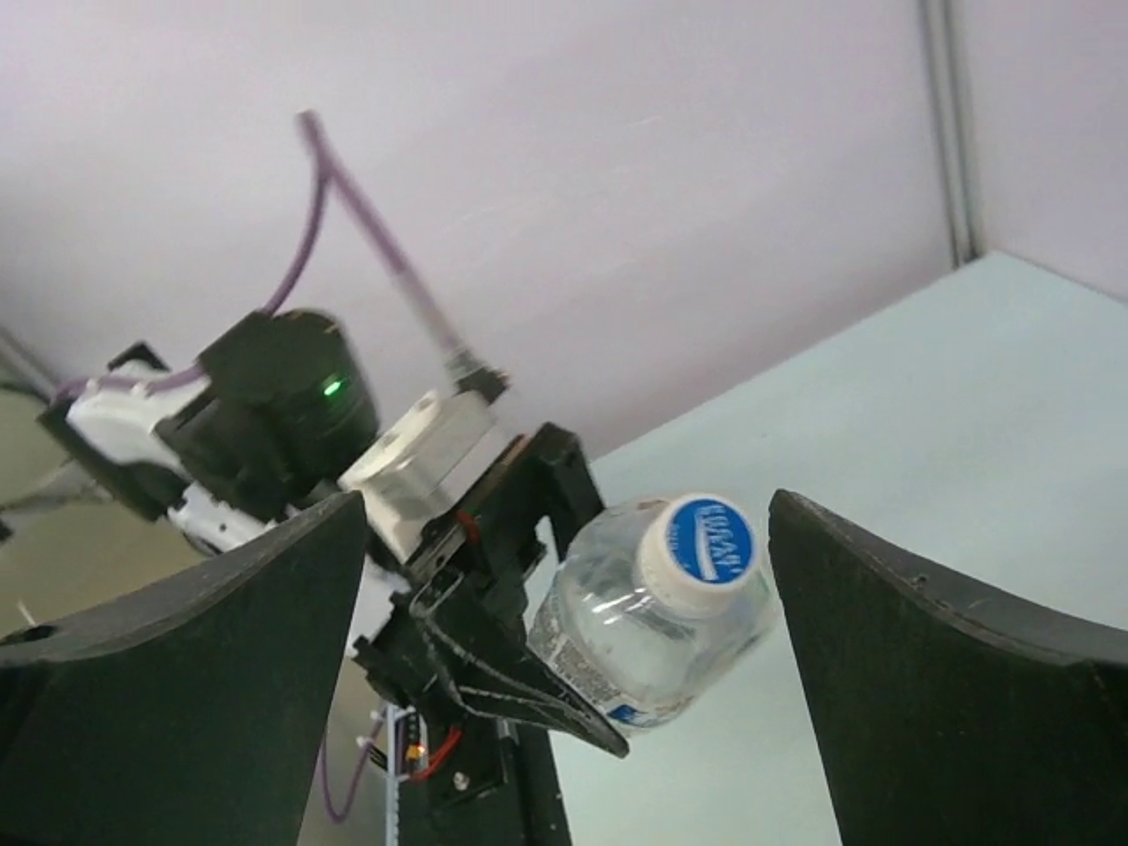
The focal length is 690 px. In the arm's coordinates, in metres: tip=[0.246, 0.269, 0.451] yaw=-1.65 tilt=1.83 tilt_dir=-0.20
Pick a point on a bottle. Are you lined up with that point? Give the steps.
Bottle: at (660, 598)
Where the gripper would land, going straight down: below the picture
Offset right in the picture ≈ 0.001 m
Offset up in the picture ≈ 0.025 m
Picture right, in the arm's axes = (cos(yaw), sin(yaw)) = (cos(-1.65), sin(-1.65)) = (-0.079, -0.997)
Picture up, in the arm's axes = (-sin(yaw), cos(yaw)) = (0.997, -0.079)
Move = offset right · picture right + offset up · picture up = 0.001 · (-0.079, -0.997) + 0.025 · (0.997, -0.079) = (0.025, -0.003) m
Target = tip + move = (0.246, 0.269) + (0.025, -0.003) = (0.271, 0.266) m
Length of the move = √(0.025² + (-0.003)²) = 0.025 m
Lined up (within 0.02 m)? 0.025 ≥ 0.02, so no
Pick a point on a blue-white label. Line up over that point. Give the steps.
Blue-white label: at (711, 541)
Where the gripper would land, going straight down: below the picture
Offset right in the picture ≈ 0.022 m
Offset up in the picture ≈ 0.030 m
Picture right, in the arm's axes = (cos(yaw), sin(yaw)) = (cos(-1.65), sin(-1.65)) = (-0.079, -0.997)
Picture up, in the arm's axes = (-sin(yaw), cos(yaw)) = (0.997, -0.079)
Move = offset right · picture right + offset up · picture up = 0.022 · (-0.079, -0.997) + 0.030 · (0.997, -0.079) = (0.028, -0.024) m
Target = tip + move = (0.246, 0.269) + (0.028, -0.024) = (0.274, 0.245) m
Length of the move = √(0.028² + (-0.024)²) = 0.037 m
Already lined up (within 0.02 m)? 0.037 ≥ 0.02, so no
